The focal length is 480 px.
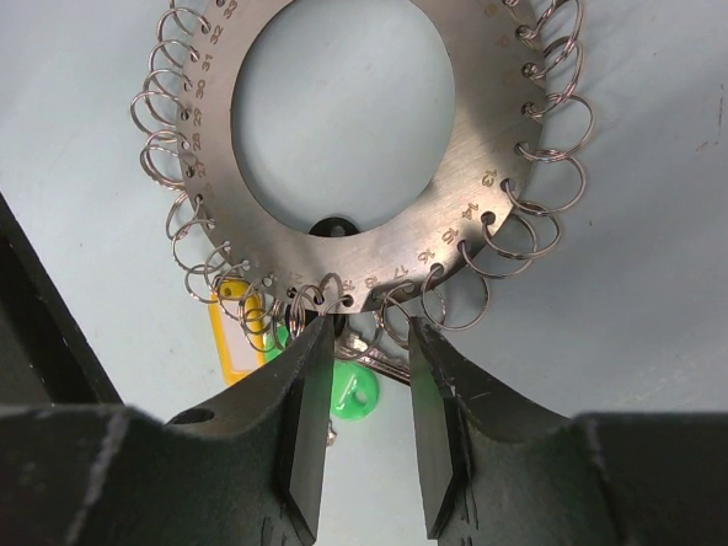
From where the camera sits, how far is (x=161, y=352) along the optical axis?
0.730ft

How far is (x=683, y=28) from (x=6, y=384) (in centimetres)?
34.2

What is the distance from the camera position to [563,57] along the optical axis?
148 millimetres

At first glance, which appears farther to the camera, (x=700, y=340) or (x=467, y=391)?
(x=700, y=340)

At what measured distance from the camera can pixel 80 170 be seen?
23.2 cm

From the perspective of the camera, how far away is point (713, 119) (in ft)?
0.443

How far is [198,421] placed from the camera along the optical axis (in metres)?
0.073

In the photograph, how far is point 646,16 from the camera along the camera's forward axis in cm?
13.9

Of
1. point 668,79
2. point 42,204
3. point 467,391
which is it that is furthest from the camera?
point 42,204

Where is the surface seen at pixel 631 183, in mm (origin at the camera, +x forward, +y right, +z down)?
(145, 82, -27)

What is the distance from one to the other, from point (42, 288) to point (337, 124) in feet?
0.647

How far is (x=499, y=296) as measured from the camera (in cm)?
16.3

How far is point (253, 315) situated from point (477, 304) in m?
0.091

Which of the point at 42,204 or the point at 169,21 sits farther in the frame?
the point at 42,204

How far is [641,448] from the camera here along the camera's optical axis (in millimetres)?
32

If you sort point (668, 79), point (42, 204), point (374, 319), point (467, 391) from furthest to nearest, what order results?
1. point (42, 204)
2. point (374, 319)
3. point (668, 79)
4. point (467, 391)

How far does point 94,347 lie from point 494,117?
21.4 centimetres

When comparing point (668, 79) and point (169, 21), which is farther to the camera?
point (169, 21)

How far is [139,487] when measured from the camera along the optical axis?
3.6 centimetres

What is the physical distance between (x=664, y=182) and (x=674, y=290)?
0.108 feet

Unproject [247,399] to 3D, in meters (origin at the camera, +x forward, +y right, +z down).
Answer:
(0.085, -0.020, 0.022)

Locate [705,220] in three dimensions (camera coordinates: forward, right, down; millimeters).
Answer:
(138, 101, -15)

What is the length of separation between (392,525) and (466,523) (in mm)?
134
